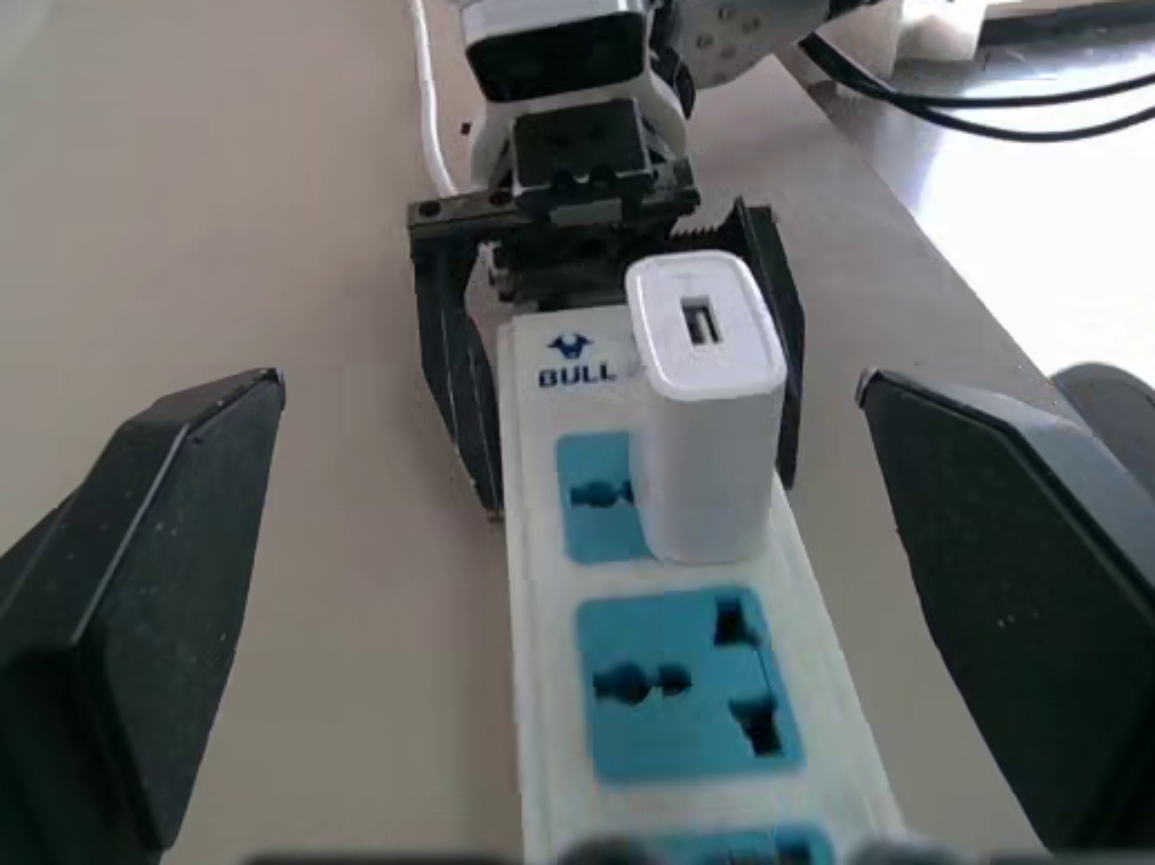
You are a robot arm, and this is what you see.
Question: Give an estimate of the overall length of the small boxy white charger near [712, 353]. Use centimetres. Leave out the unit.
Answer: 6

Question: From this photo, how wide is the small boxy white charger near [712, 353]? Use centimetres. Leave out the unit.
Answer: 2

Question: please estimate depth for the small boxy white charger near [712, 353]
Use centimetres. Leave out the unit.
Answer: 15

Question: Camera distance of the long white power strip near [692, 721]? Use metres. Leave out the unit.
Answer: 0.14

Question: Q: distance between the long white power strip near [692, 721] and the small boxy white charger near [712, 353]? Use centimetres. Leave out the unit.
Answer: 6

